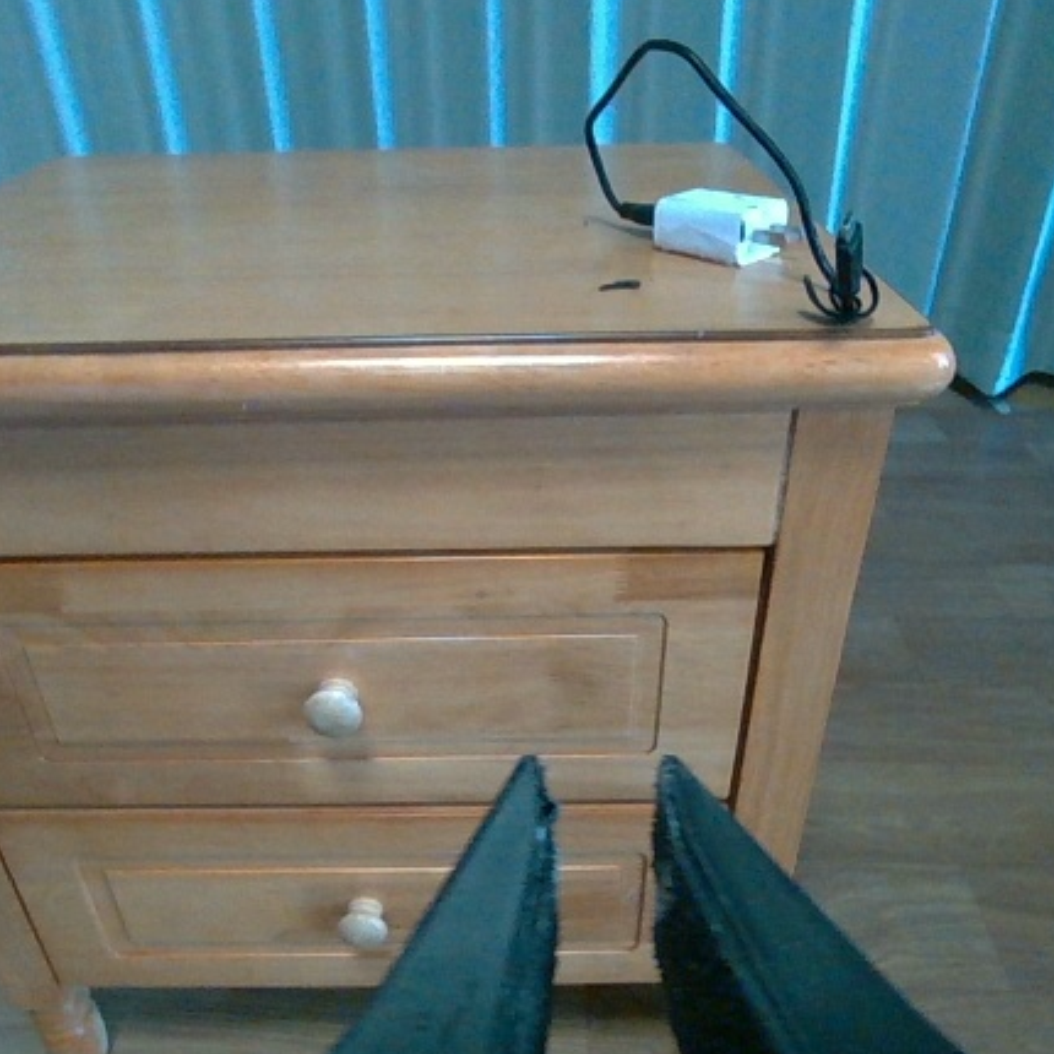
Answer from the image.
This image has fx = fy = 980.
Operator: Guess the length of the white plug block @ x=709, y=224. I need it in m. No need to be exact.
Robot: 0.05 meters
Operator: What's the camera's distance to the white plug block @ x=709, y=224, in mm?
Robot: 423 millimeters
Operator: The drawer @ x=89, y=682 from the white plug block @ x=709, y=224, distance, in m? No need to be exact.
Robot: 0.34 meters
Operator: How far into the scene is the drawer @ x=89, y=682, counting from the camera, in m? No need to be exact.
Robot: 0.44 meters
